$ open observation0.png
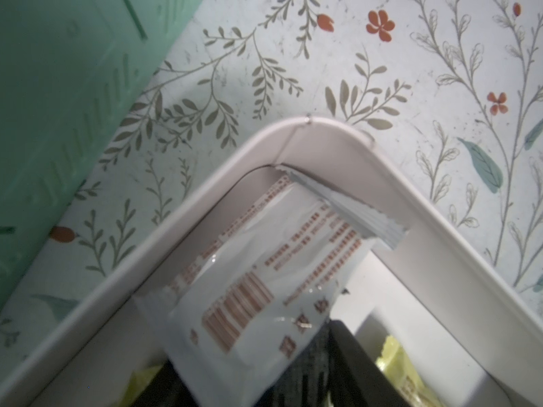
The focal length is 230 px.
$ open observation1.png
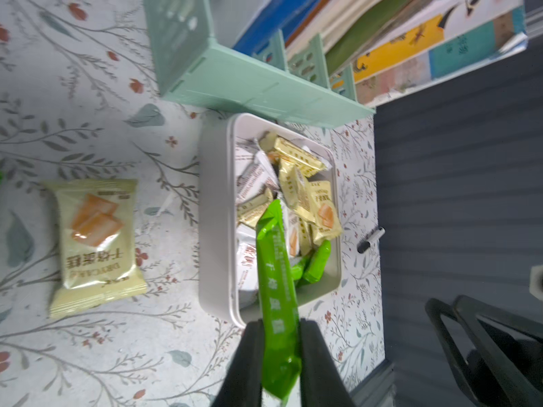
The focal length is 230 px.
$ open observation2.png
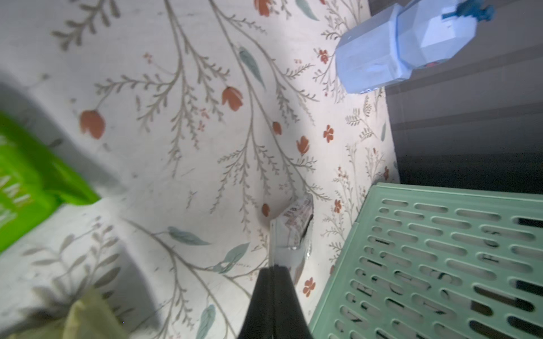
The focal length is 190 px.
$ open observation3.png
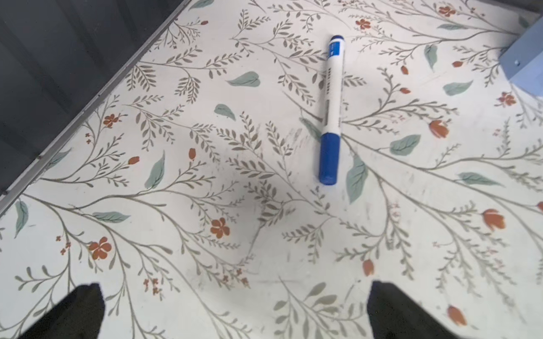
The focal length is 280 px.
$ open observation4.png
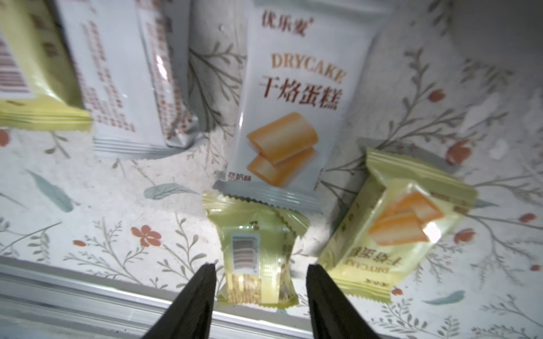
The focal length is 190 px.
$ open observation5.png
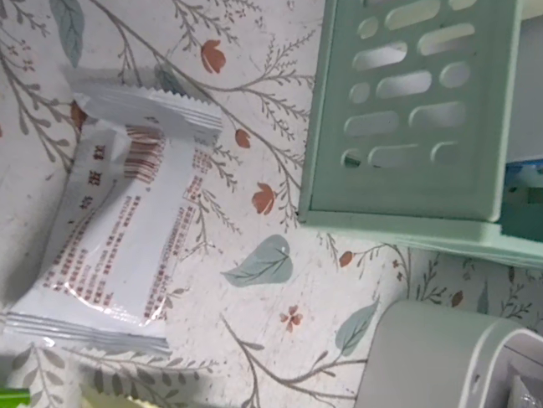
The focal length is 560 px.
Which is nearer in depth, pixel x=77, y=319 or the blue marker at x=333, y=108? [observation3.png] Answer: pixel x=77, y=319
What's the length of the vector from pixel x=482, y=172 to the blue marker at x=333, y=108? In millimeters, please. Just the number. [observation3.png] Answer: 125
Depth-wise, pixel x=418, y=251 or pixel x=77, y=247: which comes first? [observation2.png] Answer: pixel x=77, y=247
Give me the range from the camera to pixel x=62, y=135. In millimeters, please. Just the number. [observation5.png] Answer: 181
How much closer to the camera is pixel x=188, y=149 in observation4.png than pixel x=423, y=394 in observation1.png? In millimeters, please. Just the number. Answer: 441
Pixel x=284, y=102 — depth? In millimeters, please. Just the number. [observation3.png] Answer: 263
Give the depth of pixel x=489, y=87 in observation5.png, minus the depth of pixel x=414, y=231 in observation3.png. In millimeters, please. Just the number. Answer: -55
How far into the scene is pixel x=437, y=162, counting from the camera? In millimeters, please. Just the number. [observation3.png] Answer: 253
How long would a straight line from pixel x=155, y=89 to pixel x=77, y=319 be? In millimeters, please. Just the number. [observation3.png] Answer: 218
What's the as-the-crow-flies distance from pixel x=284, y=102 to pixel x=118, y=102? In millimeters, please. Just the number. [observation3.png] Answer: 158
